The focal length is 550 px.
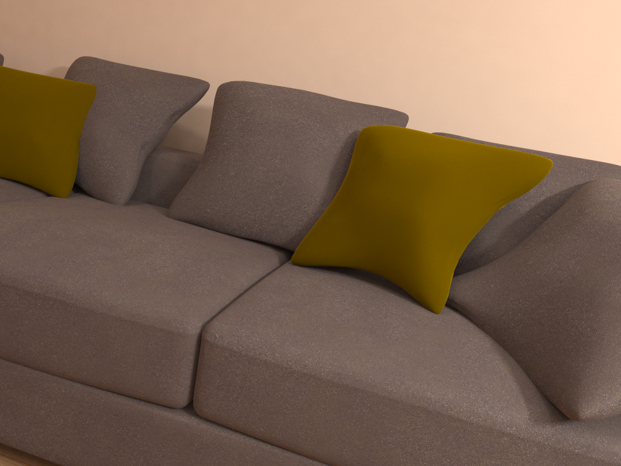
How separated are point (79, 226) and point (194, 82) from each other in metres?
0.91

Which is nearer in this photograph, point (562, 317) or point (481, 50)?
point (562, 317)

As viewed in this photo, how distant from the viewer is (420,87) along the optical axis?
2.40m

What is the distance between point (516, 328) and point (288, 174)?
35.7 inches

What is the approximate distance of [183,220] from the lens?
203 cm

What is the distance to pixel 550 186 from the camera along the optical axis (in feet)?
5.53

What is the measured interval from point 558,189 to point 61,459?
1597 millimetres

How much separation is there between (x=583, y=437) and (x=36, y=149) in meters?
2.02

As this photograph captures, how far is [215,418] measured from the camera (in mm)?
1267

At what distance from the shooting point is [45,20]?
280cm

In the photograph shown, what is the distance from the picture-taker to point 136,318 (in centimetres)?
127

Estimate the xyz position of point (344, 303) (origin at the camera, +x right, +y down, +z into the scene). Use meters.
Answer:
(0.09, 0.19, 1.46)

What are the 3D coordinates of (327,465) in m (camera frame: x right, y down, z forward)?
(0.04, 0.52, 1.22)

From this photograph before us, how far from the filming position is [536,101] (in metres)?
2.30

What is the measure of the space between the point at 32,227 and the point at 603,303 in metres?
1.50

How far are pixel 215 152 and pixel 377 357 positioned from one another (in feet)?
3.66

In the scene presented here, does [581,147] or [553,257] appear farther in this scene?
[581,147]

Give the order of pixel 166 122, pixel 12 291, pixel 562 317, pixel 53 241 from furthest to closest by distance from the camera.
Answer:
pixel 166 122 > pixel 53 241 > pixel 12 291 > pixel 562 317

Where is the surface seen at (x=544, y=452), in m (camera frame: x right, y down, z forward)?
(0.46, 0.43, 1.08)

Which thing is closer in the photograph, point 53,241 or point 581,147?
point 53,241

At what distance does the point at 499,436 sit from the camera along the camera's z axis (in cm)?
110

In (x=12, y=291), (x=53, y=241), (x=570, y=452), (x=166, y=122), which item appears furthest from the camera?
(x=166, y=122)

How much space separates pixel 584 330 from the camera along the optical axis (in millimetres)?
1144
